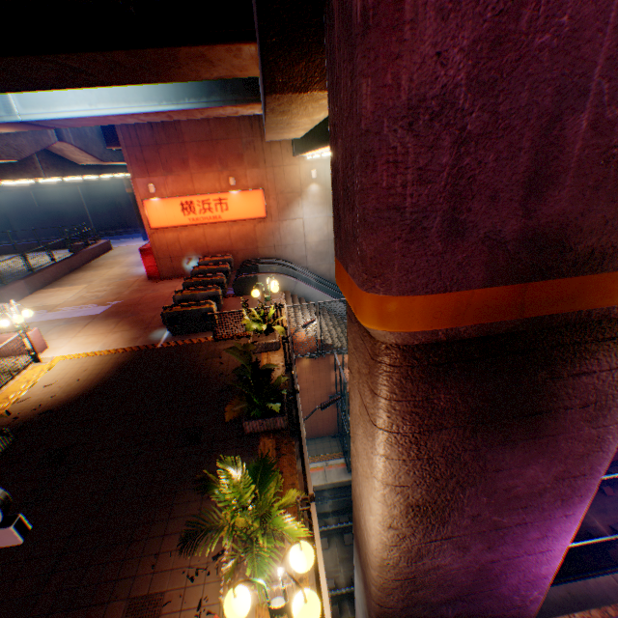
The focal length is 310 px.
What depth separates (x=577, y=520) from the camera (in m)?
4.25

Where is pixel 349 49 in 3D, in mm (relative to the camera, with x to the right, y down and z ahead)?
(266, -1722, 2053)

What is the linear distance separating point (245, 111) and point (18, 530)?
38.9ft

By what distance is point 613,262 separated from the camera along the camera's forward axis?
2449 millimetres

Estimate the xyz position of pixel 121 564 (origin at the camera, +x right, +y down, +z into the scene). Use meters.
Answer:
(-3.19, 4.34, 5.25)

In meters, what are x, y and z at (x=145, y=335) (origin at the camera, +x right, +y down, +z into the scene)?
(-6.74, 1.09, 12.73)

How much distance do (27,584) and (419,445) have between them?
685 cm

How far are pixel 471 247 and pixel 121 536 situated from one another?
24.2 ft

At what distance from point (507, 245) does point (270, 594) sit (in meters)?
5.47

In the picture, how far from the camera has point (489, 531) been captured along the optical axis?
401cm

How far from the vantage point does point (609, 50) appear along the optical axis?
183 cm

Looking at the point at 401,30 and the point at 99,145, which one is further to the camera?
the point at 99,145

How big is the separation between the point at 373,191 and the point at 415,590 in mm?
5465

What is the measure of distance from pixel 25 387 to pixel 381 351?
1249 centimetres

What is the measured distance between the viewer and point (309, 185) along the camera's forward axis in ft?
59.5

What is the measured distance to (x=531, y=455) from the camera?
3.45 meters

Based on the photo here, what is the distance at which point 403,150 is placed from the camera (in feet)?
6.45

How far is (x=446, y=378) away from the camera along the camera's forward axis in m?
2.82

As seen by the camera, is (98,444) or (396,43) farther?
(98,444)

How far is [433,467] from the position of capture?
3.33 meters

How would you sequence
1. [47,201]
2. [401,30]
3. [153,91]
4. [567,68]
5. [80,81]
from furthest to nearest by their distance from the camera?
[47,201] → [153,91] → [80,81] → [567,68] → [401,30]

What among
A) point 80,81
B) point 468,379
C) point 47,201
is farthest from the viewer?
point 47,201

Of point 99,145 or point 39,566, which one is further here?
point 99,145
